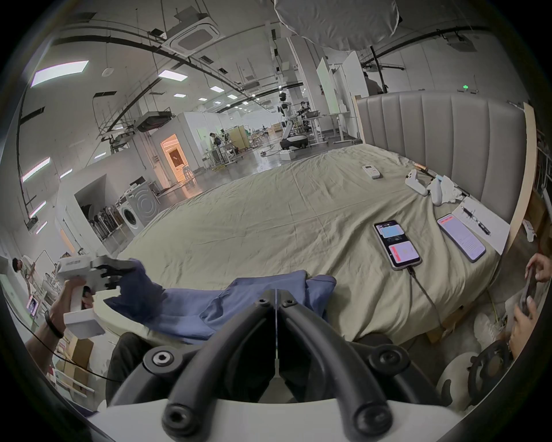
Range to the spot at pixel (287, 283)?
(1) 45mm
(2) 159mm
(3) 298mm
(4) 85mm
(3) 298mm
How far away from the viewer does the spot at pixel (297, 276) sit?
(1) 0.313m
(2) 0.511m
(1) 0.313m
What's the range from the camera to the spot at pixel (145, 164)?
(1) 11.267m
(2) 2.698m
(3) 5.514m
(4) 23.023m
(3) 5.514m
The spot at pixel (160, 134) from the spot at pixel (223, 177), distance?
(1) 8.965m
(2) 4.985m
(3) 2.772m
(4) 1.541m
(2) 4.985m
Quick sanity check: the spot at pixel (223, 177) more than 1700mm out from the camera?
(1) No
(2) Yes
(2) Yes
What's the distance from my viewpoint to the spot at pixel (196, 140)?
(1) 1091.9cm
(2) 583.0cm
(2) 583.0cm
